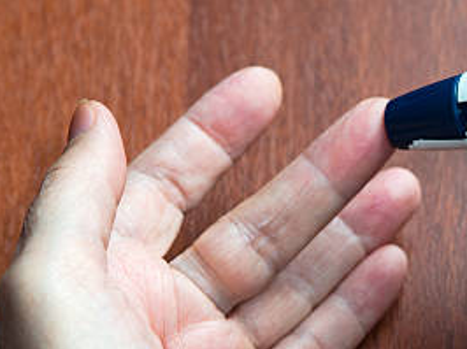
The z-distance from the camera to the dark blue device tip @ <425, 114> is 44 cm.
